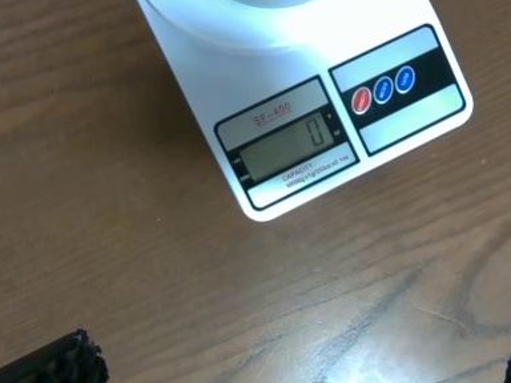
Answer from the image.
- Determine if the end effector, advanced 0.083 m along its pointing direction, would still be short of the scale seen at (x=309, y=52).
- Yes.
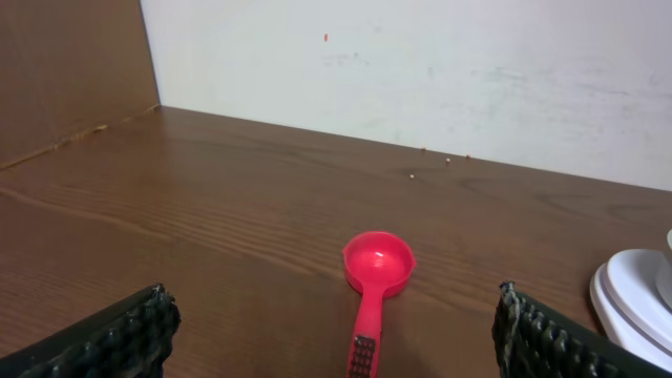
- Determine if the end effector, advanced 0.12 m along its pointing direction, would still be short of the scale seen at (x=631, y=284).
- Yes.
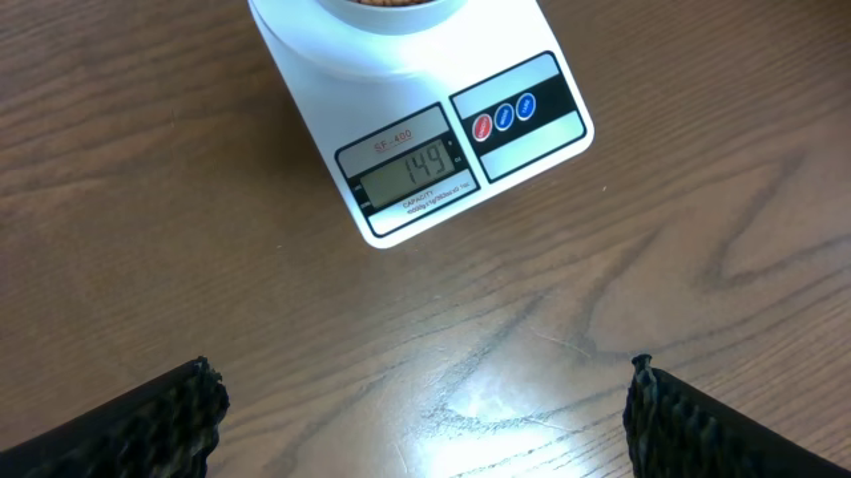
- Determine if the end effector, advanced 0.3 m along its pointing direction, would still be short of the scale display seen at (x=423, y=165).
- No.
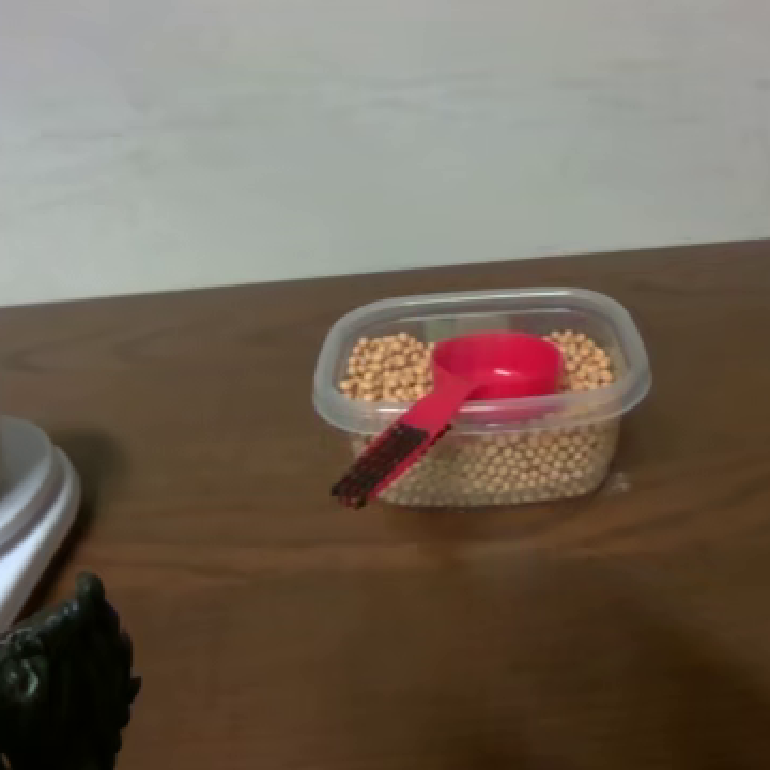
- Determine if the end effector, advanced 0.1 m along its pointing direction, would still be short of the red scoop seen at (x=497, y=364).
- Yes.
